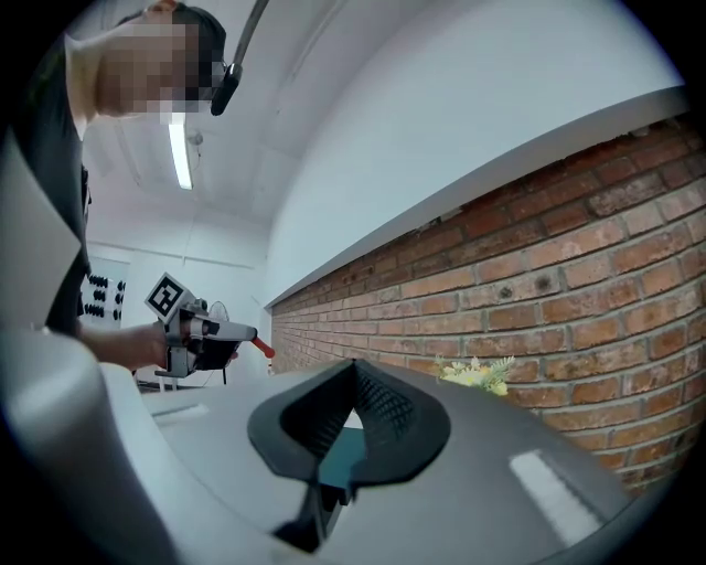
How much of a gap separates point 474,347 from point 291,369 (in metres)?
1.606

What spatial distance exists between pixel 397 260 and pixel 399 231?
0.123 metres

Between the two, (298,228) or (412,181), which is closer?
(412,181)

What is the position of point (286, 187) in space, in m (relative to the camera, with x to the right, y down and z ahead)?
(-1.097, -1.411, 2.292)

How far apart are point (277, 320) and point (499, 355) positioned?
239.8cm

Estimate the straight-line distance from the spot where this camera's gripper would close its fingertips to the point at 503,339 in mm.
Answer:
388

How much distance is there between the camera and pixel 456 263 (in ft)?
1.341

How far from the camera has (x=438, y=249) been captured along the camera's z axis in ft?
1.495

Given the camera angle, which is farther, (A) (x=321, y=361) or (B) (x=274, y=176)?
(B) (x=274, y=176)

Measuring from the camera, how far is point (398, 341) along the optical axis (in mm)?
525

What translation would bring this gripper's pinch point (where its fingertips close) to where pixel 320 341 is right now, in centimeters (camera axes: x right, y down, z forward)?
(-21.9, 34.5, 88.0)

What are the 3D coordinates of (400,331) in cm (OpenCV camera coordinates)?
(14.6, 17.8, 52.4)

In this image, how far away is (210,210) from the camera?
238.4cm

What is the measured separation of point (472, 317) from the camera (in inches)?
13.94

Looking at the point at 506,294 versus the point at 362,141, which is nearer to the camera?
the point at 506,294

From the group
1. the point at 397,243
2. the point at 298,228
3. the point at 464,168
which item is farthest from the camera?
the point at 298,228

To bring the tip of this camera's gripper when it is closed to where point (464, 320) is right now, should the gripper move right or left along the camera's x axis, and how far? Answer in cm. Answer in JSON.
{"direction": "right", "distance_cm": 27.9}

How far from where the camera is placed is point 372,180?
20.28 inches

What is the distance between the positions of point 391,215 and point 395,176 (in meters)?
0.125

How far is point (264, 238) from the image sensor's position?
2.953 m

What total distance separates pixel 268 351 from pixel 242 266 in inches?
119.27

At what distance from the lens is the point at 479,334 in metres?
0.334

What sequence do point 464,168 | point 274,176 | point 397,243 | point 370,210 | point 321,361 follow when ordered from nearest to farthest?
point 464,168, point 370,210, point 397,243, point 321,361, point 274,176

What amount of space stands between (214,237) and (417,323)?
341.6cm

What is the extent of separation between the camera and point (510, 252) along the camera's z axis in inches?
11.76

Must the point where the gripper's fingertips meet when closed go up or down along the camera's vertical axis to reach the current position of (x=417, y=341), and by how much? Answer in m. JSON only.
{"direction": "down", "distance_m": 0.141}

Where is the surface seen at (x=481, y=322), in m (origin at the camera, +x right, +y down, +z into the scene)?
(0.297, 0.108, 0.335)
